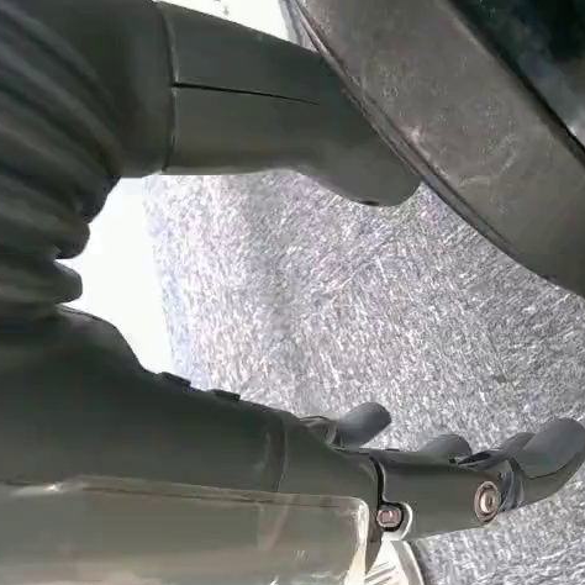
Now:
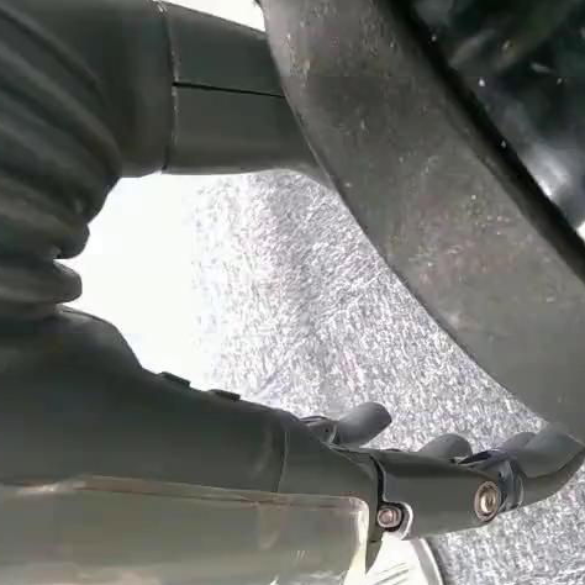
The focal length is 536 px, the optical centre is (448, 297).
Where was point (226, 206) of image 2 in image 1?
[198, 215]
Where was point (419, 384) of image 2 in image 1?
[394, 382]
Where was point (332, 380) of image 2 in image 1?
[308, 383]
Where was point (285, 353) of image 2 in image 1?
[260, 359]
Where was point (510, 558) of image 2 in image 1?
[488, 549]
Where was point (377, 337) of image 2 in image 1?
[352, 337]
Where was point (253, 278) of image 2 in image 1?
[226, 285]
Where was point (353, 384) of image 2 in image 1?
[329, 386]
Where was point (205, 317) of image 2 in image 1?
[177, 327]
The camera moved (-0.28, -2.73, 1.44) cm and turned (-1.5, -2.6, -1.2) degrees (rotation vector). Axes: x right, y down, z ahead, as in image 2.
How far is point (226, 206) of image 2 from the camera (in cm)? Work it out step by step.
In image 1: (198, 215)
Lens distortion: small
Corrected for the turn = (198, 215) rotated by (1.5, 2.6, 1.2) degrees = (228, 197)
Disparity in y = 197 - 206 = -9 px, too small to triangulate
Estimated depth ~ 147.9 cm
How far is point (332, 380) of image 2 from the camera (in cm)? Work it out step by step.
In image 1: (308, 383)
Lens distortion: small
Corrected for the turn = (308, 383) rotated by (1.5, 2.6, 1.2) degrees = (333, 365)
Disparity in y = 365 - 380 = -15 px
Pixels from centre = 365 - 297 = 68 px
Depth = (focal length * move down - pixels from centre * move ahead) / disparity = (536 * (-2.73) - 68 * 1.44) / (-15) = (-1463.28 - 97.92) / (-15) = -1561.2 / (-15) = 104.1 cm
